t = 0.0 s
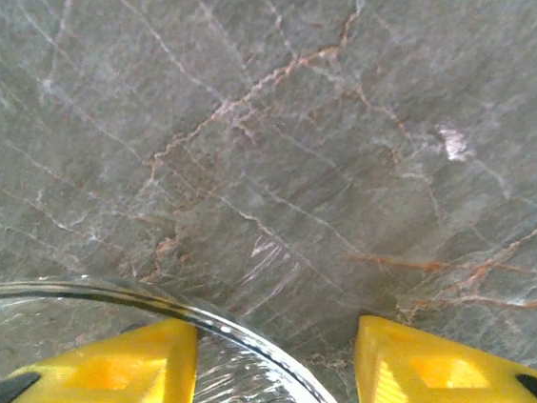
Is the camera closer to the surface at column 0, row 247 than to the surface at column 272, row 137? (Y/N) N
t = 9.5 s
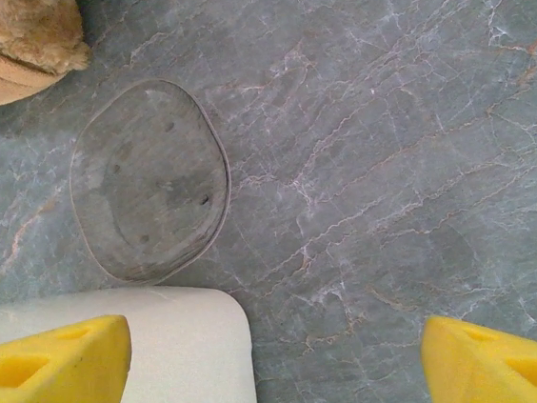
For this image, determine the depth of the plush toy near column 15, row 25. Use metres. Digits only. 0.263
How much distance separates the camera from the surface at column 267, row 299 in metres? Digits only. 0.253
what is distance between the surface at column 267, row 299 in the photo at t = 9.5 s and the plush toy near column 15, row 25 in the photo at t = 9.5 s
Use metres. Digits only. 0.262
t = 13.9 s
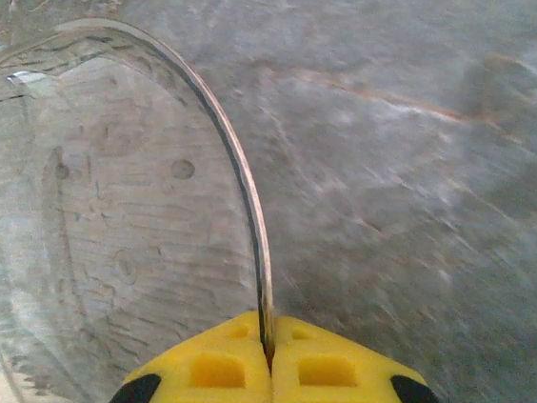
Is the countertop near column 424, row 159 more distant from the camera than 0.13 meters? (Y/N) N
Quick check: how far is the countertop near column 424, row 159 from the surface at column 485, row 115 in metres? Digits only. 0.013
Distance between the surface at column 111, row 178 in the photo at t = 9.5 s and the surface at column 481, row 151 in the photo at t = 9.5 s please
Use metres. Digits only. 0.275
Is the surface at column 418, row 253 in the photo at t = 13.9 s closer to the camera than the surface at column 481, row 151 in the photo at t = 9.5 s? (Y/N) Y
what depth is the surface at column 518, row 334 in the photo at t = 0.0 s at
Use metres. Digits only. 0.087
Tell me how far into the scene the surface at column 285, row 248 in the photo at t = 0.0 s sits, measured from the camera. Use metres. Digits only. 0.080
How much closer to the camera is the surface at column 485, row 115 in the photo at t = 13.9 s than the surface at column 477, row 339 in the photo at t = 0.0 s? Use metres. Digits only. 0.022
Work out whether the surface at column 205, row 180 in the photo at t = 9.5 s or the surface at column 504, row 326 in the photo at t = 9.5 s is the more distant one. surface at column 205, row 180 in the photo at t = 9.5 s
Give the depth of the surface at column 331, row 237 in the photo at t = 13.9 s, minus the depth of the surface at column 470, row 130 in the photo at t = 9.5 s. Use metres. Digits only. -0.116
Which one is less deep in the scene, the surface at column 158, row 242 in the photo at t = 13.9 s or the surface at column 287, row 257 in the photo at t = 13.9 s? surface at column 287, row 257 in the photo at t = 13.9 s
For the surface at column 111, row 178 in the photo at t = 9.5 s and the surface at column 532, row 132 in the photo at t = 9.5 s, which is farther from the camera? surface at column 111, row 178 in the photo at t = 9.5 s
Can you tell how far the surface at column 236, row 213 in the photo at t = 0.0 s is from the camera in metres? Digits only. 0.077
